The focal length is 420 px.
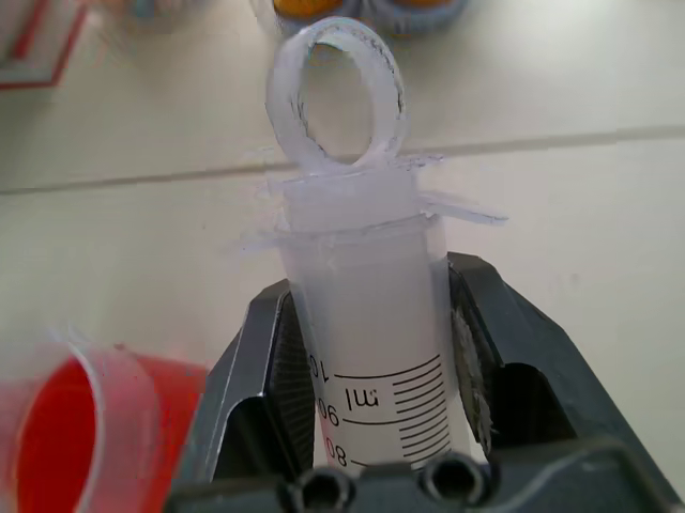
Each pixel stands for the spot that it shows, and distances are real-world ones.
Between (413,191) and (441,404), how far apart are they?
0.137 feet

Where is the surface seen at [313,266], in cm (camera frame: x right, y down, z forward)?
(-0.4, 0.2, 7.7)

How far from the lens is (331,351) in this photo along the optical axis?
3.16 inches

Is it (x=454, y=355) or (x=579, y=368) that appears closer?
(x=579, y=368)

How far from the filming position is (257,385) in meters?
0.06

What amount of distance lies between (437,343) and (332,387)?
2.2cm

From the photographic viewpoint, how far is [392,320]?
77 mm

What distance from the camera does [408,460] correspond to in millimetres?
82

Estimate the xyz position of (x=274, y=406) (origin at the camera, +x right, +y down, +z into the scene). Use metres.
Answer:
(-0.009, 0.022, 0.062)

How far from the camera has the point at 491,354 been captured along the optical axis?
0.06 m

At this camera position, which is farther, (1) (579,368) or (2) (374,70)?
(2) (374,70)

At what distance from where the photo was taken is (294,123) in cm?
7.9

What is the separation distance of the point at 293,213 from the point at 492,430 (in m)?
0.05

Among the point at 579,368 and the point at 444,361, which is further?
the point at 444,361

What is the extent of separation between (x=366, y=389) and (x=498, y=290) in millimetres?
30

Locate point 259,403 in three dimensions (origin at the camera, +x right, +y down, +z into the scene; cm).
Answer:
(-1.1, 2.1, 6.1)

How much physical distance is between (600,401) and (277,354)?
0.155 feet

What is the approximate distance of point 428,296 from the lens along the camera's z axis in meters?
0.08

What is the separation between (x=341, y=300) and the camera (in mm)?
77

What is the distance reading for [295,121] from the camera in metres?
0.08
